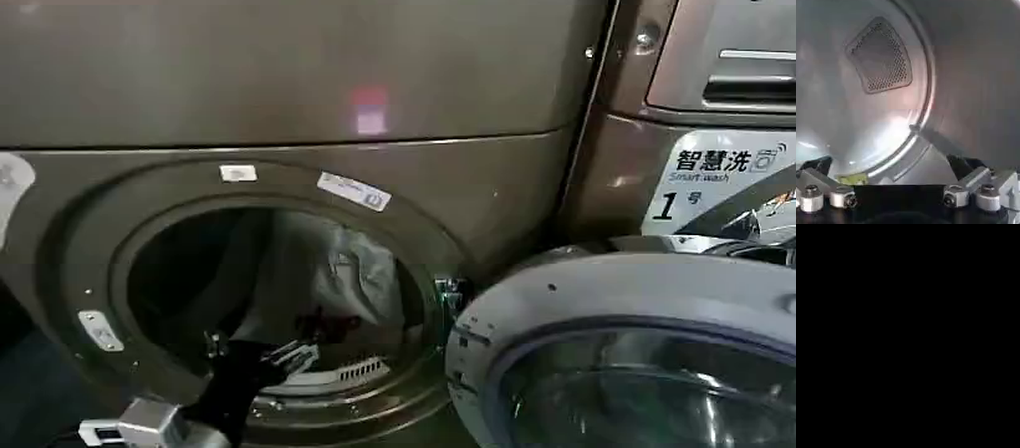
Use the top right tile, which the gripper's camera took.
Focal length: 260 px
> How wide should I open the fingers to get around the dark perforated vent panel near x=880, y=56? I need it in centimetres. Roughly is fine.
15 centimetres.
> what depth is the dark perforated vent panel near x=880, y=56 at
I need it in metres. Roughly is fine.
0.74 metres.
